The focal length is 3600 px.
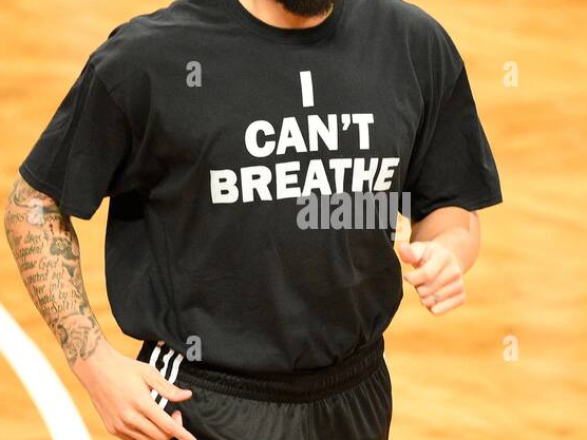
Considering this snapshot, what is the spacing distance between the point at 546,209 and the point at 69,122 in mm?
6391

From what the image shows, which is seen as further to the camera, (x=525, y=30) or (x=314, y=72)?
(x=525, y=30)

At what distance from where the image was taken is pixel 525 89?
14.6 meters

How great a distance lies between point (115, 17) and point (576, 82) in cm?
205

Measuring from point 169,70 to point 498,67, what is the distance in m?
7.72

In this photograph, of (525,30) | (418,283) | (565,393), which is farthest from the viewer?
(525,30)

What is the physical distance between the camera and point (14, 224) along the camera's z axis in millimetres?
7437

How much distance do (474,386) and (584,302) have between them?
82 centimetres

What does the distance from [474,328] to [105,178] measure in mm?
5364

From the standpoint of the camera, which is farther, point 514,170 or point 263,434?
point 514,170

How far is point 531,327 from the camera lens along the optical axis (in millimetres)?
12406

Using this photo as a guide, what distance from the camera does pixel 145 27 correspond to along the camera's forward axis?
726 cm

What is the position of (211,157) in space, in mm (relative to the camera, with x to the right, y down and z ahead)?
(-163, -124, 7178)

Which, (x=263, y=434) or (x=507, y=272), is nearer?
(x=263, y=434)

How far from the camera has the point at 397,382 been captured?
1204cm

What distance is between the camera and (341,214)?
23.9ft

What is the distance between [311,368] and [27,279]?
61 cm

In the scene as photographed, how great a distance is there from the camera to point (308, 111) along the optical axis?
23.8 ft

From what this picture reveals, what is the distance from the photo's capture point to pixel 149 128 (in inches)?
282

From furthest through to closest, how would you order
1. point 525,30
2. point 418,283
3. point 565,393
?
point 525,30, point 565,393, point 418,283

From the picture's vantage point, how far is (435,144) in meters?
7.79

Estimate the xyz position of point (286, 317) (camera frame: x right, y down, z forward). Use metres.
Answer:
(-0.01, 0.20, 7.25)

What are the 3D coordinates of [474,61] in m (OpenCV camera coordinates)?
(0.75, -0.65, 14.84)
